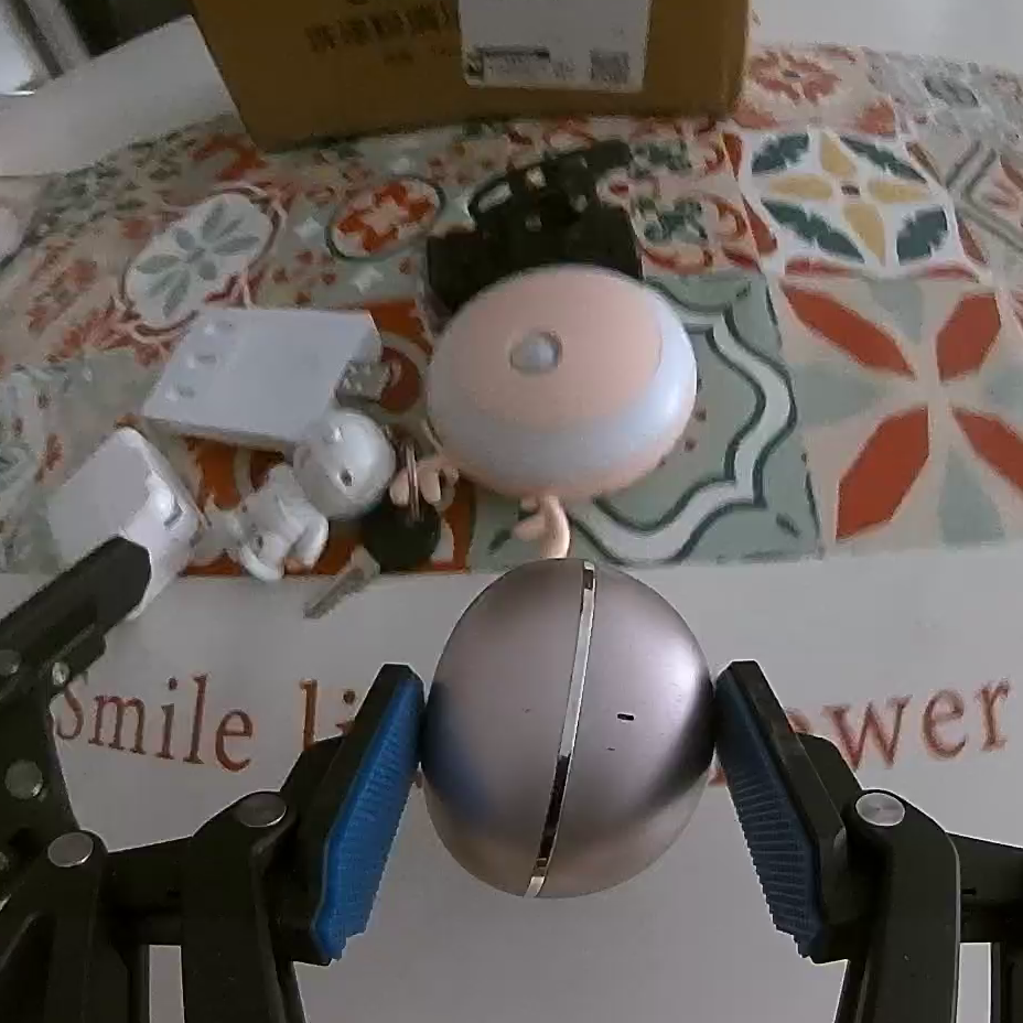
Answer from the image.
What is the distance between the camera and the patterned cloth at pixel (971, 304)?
199 millimetres

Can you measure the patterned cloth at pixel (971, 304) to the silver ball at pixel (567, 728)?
200 millimetres

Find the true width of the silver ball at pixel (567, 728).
49 millimetres

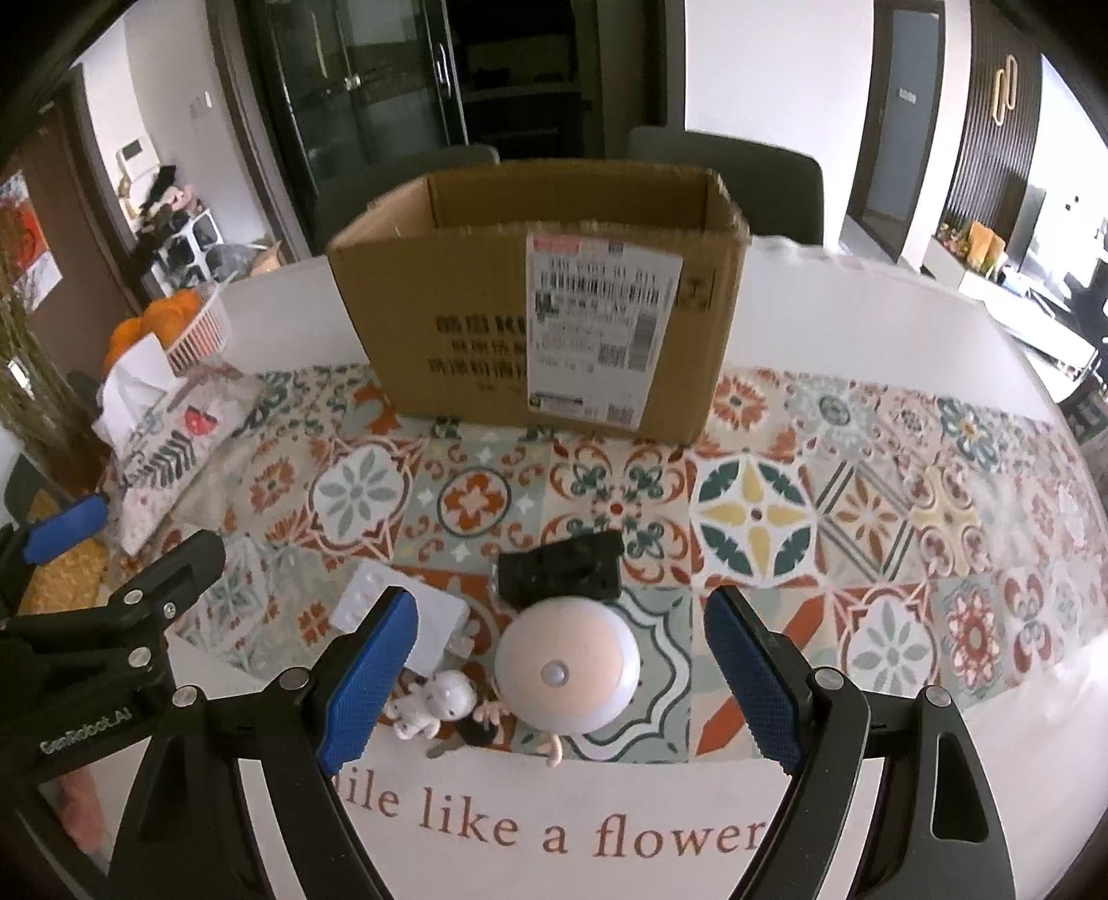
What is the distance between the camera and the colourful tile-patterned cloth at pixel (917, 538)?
228 millimetres

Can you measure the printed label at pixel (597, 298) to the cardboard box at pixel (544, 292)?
28 millimetres

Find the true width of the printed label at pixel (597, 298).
74 millimetres

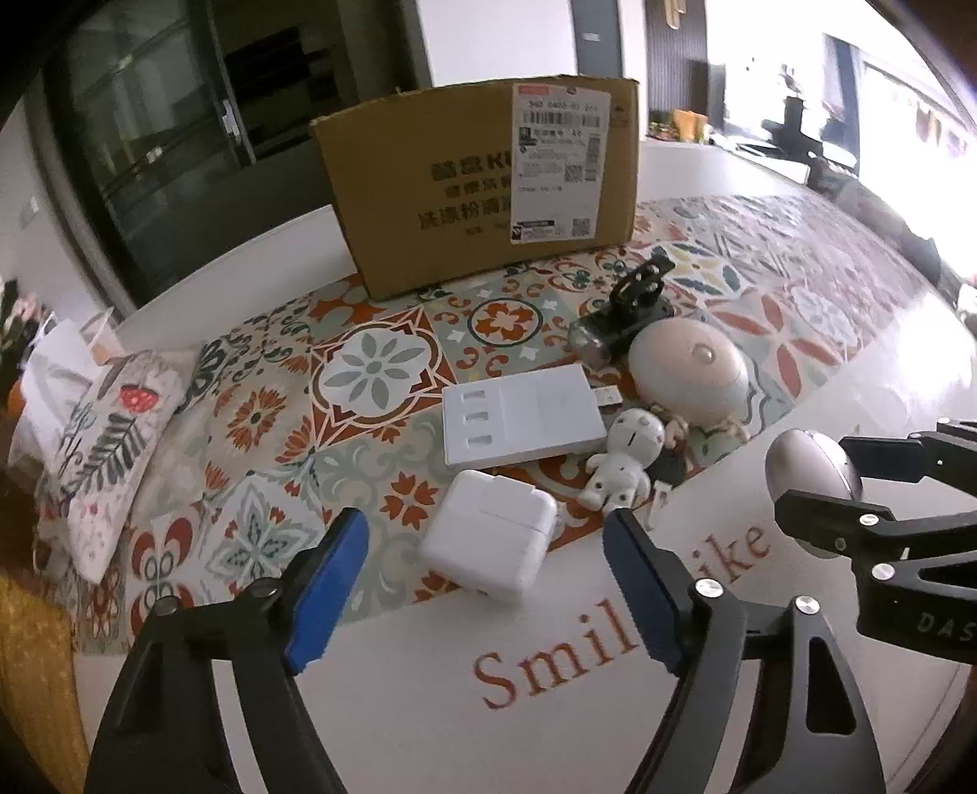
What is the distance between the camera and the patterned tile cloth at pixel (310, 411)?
221 millimetres

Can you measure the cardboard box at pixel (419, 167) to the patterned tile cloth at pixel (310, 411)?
175 millimetres

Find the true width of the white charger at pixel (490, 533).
44 millimetres

